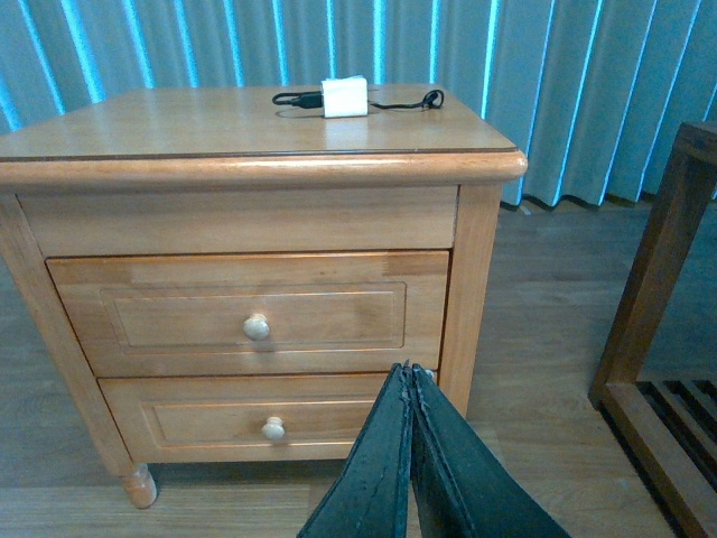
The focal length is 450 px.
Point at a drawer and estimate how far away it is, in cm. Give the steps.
Location: (337, 313)
Edge pixels: (69, 318), (442, 311)
Span in pixels = sqrt((442 - 69)^2 + (318 - 311)^2) = 373 px
Physical span ≈ 36.8 cm
Distance = focal length * physical span / span in pixels = 450 * 36.8 / 373 = 44.4 cm
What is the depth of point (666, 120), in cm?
135.7
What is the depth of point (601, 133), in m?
1.362
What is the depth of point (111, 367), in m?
0.470
